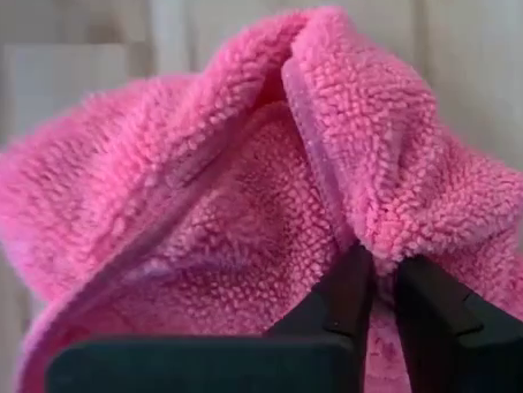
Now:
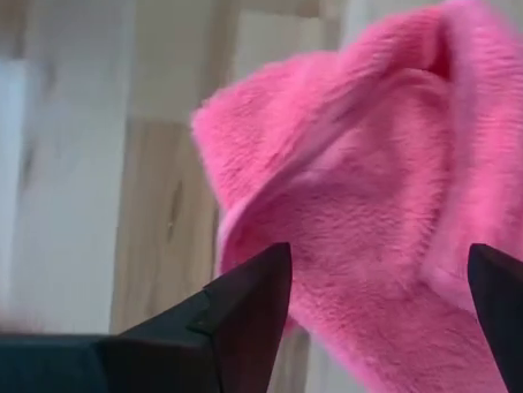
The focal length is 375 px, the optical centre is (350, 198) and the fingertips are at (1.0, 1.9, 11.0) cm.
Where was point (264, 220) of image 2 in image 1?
[99, 320]
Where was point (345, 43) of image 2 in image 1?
[161, 72]
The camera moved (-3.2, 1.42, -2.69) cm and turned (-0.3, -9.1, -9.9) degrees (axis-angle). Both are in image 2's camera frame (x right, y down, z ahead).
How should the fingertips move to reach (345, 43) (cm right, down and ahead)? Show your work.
In image 1: (161, 72)
Lens distortion: small
Without the rotation = (161, 72) rotated by (0.3, 9.1, 9.9) degrees = (253, 53)
Shift in x = 253 − 345 = -92 px
Pixels from centre = 253 − 350 = -97 px
Depth = (focal length × move right − pixels from centre × move ahead) / shift = (375 × (-3.2) − (-97) × (-2.69)) / (-92) = (-1200 − 260.93) / (-92) = -1460.93 / (-92) = 15.9 cm
Right of the camera = (x − centre x) × depth / focal length = (345 − 350) × 15.9 / 375 = -0.2 cm
Down from the camera = (y − centre y) × depth / focal length = (43 − 198) × 15.9 / 375 = -6.6 cm
Offset = (right, down, depth) − fingertips = (-0.2, -6.6, 15.9) − (1.0, 1.9, 11.0) = (-1.2, -8.5, 4.9) cm
Is that point where the fingertips would close? no
